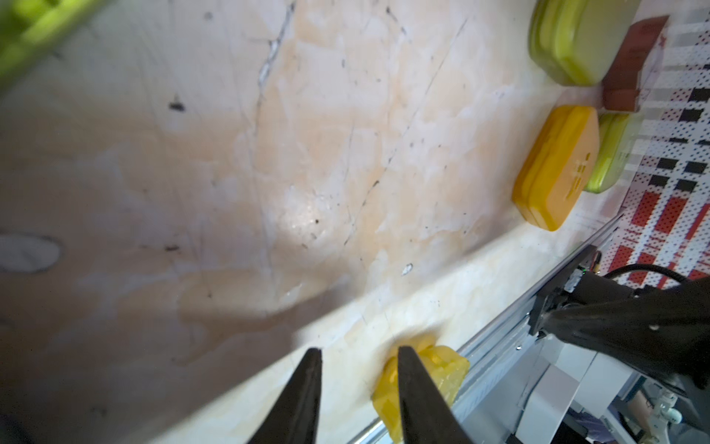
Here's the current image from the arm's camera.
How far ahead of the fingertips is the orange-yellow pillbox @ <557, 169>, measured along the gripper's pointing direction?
Looks like 93 mm.
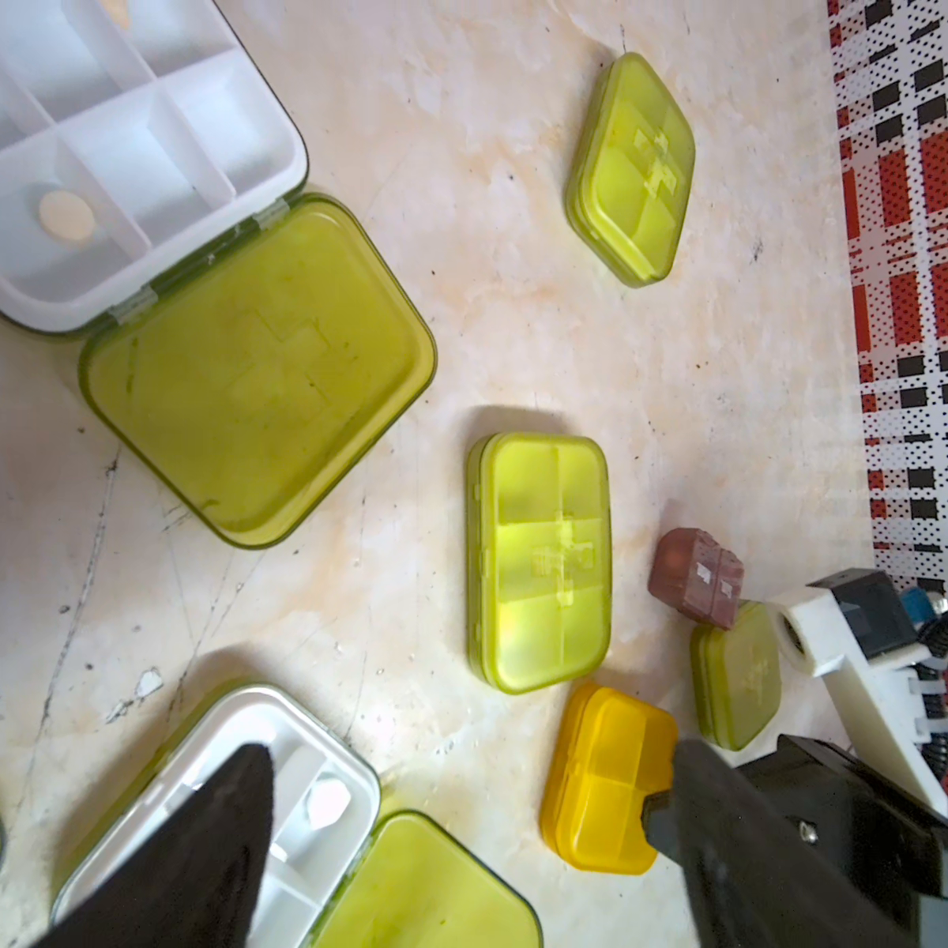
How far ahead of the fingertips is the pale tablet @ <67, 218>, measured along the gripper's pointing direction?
Looks like 78 mm.
